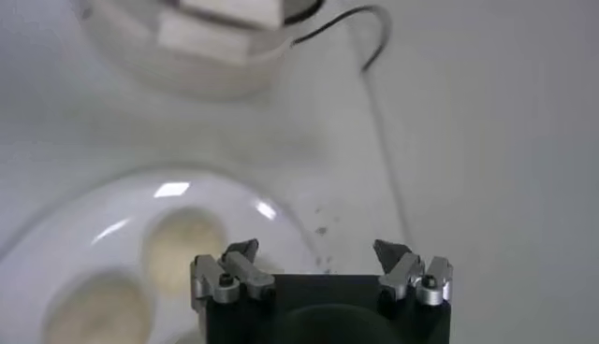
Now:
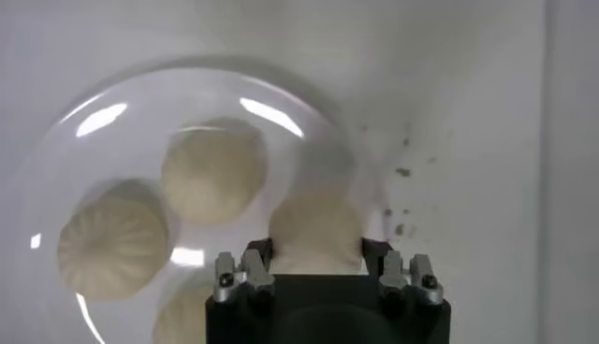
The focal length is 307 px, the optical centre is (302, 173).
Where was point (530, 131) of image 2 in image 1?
[439, 153]
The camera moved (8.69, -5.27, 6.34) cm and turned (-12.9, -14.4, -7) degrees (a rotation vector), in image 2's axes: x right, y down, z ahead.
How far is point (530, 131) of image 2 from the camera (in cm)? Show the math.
Match in image 1: (439, 153)
Lens distortion: small
Corrected for the turn = (439, 153) rotated by (12.9, 14.4, 7) degrees = (561, 98)
Disparity in y = 98 - 131 = -33 px
Pixels from centre = 98 - 173 = -75 px
Depth = (focal length × move down - pixels from centre × move ahead) / disparity = (307 × (-5.27) - (-75) × 6.34) / (-33) = (-1617.89 - (-475.5)) / (-33) = -1142.39 / (-33) = 34.6 cm
